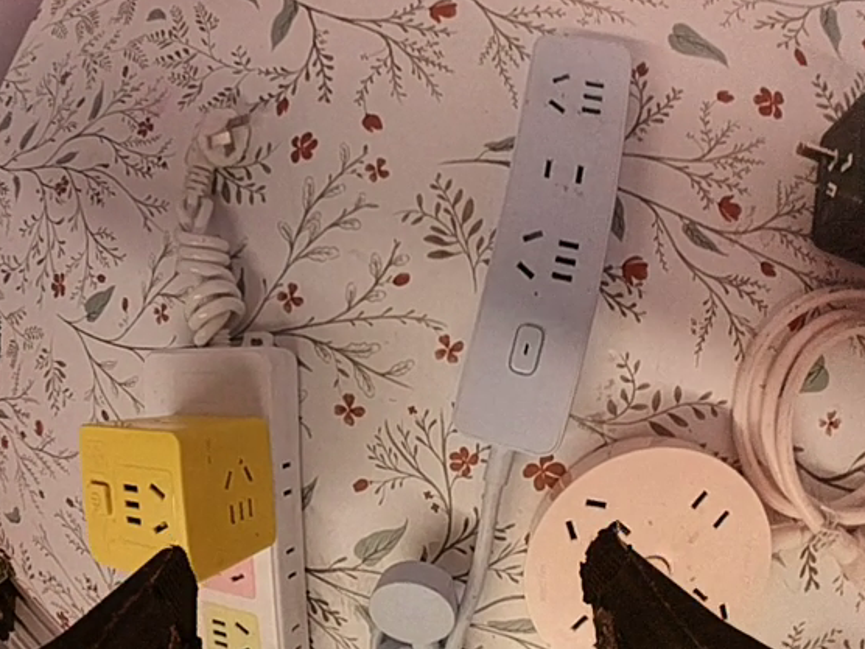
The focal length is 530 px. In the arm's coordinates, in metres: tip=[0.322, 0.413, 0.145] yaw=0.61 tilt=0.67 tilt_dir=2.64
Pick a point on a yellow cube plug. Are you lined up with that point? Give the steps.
Yellow cube plug: at (185, 481)
Where the gripper would land, going straight down: (486, 476)
Error right in the image ~ -0.091 m
Error up in the image ~ 0.005 m
Image right, in the arm's axes = (cos(yaw), sin(yaw)) = (cos(0.61), sin(0.61)) = (0.820, 0.573)
Image up, in the arm's axes = (-sin(yaw), cos(yaw)) = (-0.573, 0.820)
Move = error right * image right + error up * image up = -0.091 * (0.820, 0.573) + 0.005 * (-0.573, 0.820) = (-0.077, -0.048) m
Target = tip + move = (0.322, 0.413) + (-0.077, -0.048) = (0.245, 0.365) m
Length of the move = sqrt((-0.077)**2 + (-0.048)**2) = 0.091 m
Lined up (within 0.02 m)? 0.091 >= 0.02, so no
